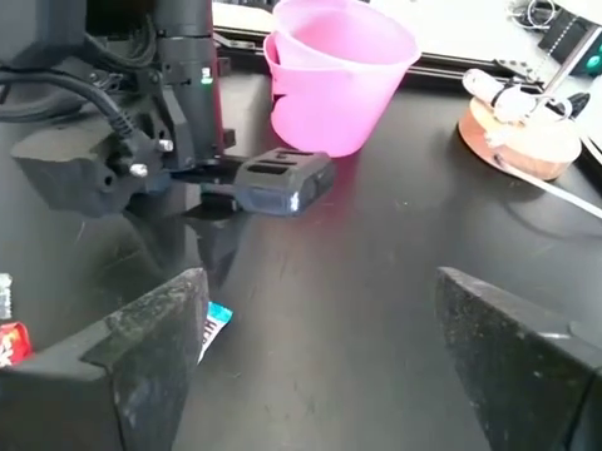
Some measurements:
<question>Which is at a greater distance from the camera, the point at [311, 88] or the point at [576, 69]?</question>
<answer>the point at [576, 69]</answer>
<question>What is the depth value of the point at [396, 196]?</question>
<answer>about 42.0 centimeters</answer>
<question>Estimate the true distance between the point at [396, 196] and the point at [422, 223].</question>
<answer>about 3.9 centimeters</answer>
<question>How far is the point at [275, 368] from me, looking through this camera?</question>
<answer>about 27.7 centimeters</answer>
<question>the point at [422, 223] further from lens than the point at [551, 122]
Write 1 for yes and 0 for no.</question>
<answer>0</answer>
